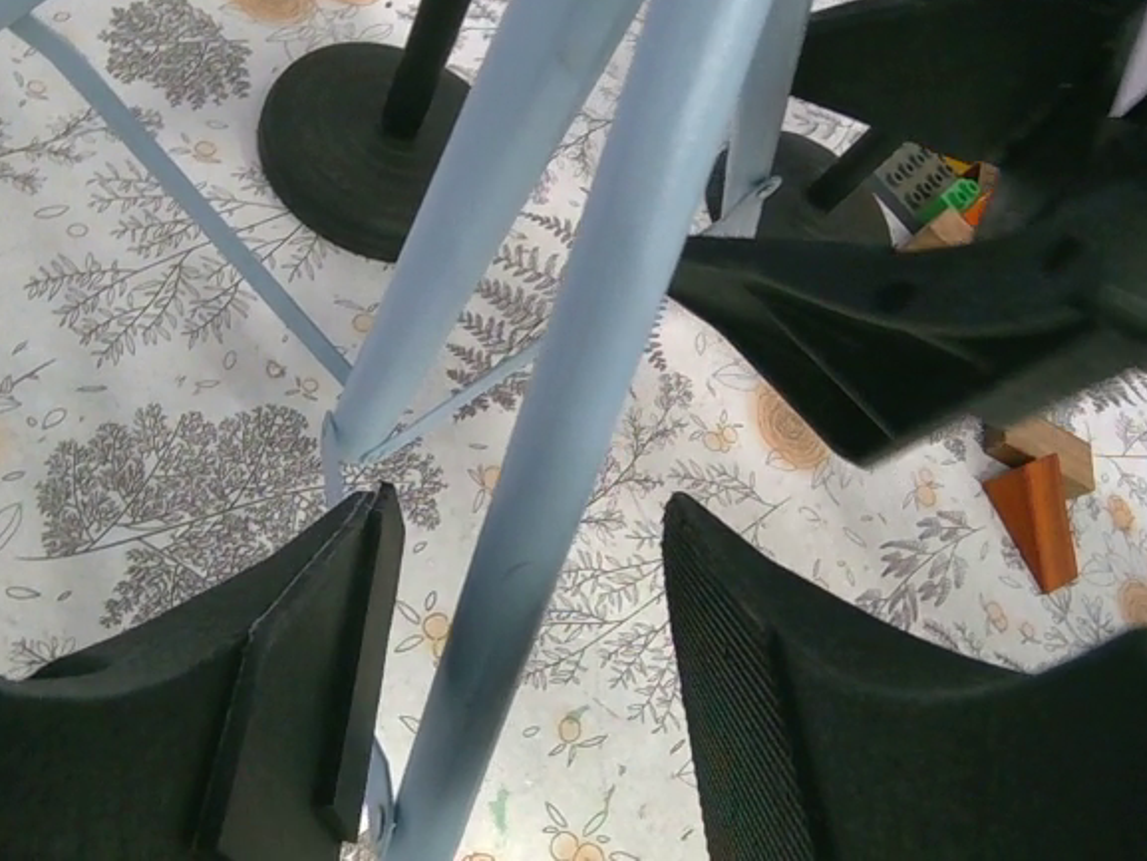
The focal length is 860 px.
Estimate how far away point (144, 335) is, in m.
0.299
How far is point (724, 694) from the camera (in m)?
0.094
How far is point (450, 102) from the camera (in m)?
0.380
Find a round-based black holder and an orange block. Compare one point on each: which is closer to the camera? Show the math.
Round-based black holder: pixel (348, 173), depth: about 34.5 cm
Orange block: pixel (1026, 492), depth: about 41.3 cm
Depths: 34.5 < 41.3
Answer: round-based black holder
